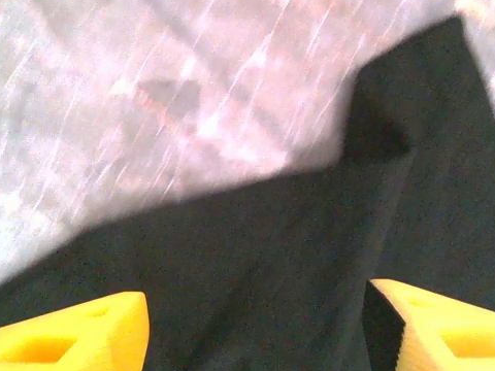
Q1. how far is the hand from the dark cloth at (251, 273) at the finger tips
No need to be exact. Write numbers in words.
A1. Three inches.

